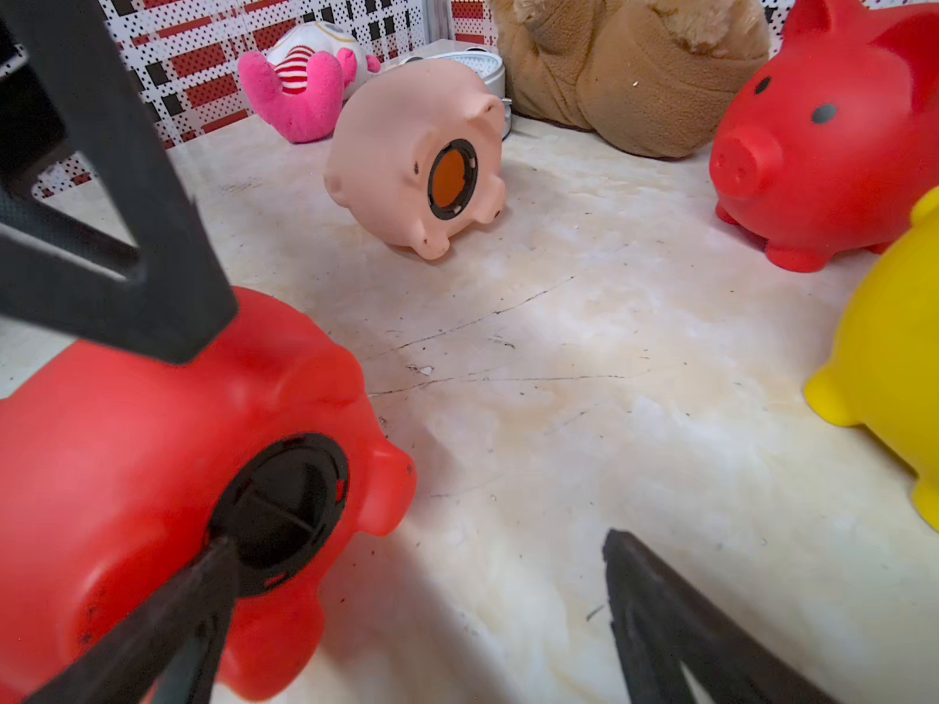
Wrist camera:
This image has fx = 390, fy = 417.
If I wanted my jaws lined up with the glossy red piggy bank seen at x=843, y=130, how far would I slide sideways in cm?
18.9 cm to the right.
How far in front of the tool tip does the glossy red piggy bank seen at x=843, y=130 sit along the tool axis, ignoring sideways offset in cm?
13.5 cm.
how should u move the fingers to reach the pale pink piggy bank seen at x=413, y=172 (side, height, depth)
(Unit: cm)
0.3 cm to the left; 7.1 cm up; 16.6 cm forward.
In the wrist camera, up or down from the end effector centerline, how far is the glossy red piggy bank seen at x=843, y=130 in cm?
9.0 cm up.
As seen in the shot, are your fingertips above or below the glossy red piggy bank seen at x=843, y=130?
Below.
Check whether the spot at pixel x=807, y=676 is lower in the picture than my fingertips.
Yes.
